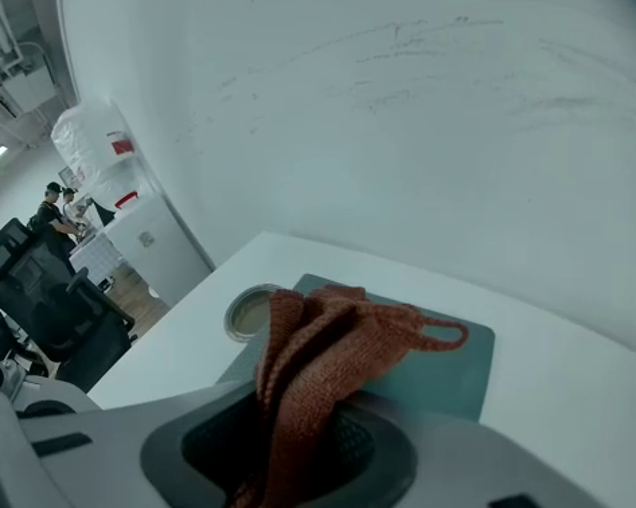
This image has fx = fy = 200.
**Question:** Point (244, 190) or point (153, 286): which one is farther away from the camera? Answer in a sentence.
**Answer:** In terms of distance to the camera, between point (244, 190) and point (153, 286) the larger belongs to point (153, 286).

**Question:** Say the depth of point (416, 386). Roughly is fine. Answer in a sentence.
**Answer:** As far as I can tell, point (416, 386) is 0.09 m from the camera.

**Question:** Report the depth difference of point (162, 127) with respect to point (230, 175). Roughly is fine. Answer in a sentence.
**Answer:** Point (162, 127) sits deeper in the scene than point (230, 175), by 0.05 m.

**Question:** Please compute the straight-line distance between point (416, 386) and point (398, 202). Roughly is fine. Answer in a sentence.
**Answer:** A straight line from point (416, 386) to point (398, 202) would be 0.15 m long.

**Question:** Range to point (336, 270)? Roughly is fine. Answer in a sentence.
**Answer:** In this image, the depth of point (336, 270) is roughly 0.20 m.

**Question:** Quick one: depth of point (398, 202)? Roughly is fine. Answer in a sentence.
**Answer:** From the viewpoint of this photo, point (398, 202) is 0.18 m away.

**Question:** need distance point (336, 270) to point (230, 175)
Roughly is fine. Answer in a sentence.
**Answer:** In the real scene, point (336, 270) and point (230, 175) are separated by 0.26 m, point to point.

